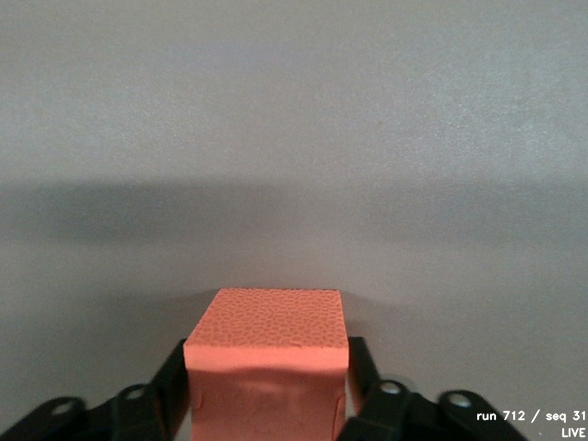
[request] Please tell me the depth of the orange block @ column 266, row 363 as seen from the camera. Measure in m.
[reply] Approximately 0.123 m
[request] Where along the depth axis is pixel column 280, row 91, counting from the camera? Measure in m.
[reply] Approximately 0.155 m
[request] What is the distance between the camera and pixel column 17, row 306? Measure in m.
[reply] Approximately 0.178 m
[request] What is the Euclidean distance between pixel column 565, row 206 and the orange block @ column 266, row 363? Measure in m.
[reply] Approximately 0.146 m
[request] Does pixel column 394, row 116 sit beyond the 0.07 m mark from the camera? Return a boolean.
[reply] True
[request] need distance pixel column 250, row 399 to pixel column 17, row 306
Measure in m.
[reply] Approximately 0.137 m
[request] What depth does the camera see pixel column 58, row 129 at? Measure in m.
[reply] Approximately 0.163 m
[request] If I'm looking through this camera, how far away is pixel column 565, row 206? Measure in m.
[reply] Approximately 0.157 m
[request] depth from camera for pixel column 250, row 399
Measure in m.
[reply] Approximately 0.126 m
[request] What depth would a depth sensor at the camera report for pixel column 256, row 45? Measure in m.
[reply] Approximately 0.152 m
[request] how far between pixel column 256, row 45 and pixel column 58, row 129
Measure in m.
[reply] Approximately 0.099 m
